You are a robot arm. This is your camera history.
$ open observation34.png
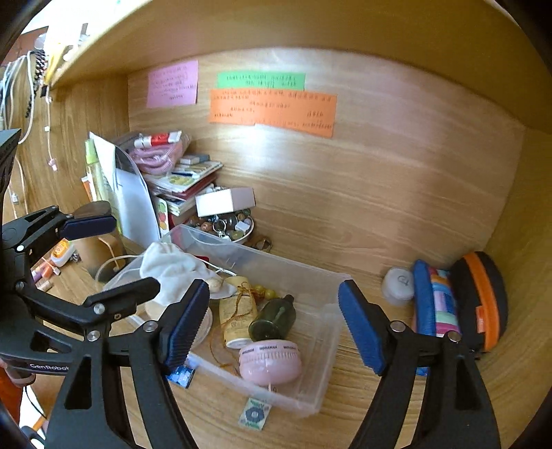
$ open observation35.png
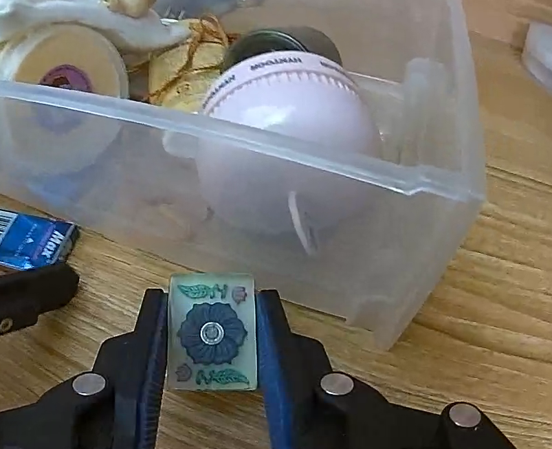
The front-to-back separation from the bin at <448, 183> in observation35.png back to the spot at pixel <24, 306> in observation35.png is 0.037 metres.
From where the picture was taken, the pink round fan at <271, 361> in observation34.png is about 0.162 metres away.
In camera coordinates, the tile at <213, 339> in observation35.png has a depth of 0.117 metres.
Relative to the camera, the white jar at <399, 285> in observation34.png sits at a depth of 0.292 metres.
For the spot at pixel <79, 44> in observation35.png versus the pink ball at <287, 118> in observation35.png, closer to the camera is the pink ball at <287, 118> in observation35.png.
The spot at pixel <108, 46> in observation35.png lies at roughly 0.163 metres from the camera.
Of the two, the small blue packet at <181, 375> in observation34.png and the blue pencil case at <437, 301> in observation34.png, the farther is the blue pencil case.
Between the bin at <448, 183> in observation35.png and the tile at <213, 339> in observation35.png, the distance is 0.075 metres.
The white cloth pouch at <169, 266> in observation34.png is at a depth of 0.219 metres.
